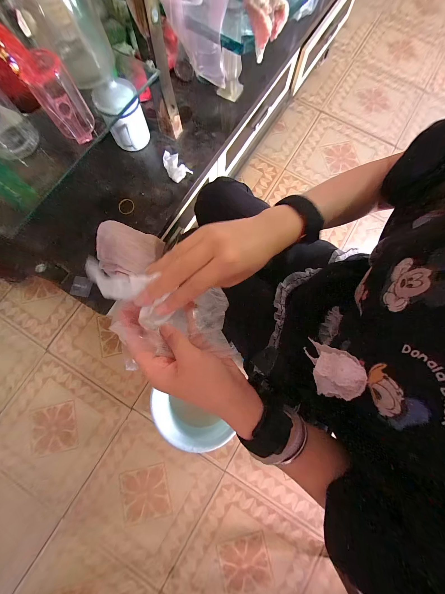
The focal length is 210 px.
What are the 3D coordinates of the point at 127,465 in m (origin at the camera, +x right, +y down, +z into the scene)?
(-0.348, 0.616, 0.751)

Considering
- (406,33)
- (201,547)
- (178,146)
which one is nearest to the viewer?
(178,146)

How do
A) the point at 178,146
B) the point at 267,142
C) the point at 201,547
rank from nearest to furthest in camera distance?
the point at 178,146 → the point at 201,547 → the point at 267,142

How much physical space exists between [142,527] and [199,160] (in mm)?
1231

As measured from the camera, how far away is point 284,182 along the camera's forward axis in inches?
38.92

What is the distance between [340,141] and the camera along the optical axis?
105.9 cm

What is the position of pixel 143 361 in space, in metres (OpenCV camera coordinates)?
(-0.072, 0.058, 0.187)

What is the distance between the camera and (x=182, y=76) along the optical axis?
674 millimetres

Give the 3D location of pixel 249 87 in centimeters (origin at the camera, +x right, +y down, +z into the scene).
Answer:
(8.7, -67.0, 65.7)

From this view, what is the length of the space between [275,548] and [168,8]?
1542 millimetres

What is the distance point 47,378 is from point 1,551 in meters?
0.565

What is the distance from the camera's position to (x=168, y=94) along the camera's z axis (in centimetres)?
51.9

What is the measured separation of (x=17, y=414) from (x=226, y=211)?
1.135 metres

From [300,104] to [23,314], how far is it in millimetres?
1691

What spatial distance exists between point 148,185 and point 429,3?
93.00 inches

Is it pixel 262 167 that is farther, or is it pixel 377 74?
pixel 377 74

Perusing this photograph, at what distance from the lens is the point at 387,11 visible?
131.5 cm

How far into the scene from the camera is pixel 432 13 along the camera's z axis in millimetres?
1337

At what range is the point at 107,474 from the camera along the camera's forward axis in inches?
29.54

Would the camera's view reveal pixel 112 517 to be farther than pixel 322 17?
No

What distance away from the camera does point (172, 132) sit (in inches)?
23.44

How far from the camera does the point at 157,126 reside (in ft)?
1.980

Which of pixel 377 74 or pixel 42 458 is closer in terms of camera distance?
pixel 42 458
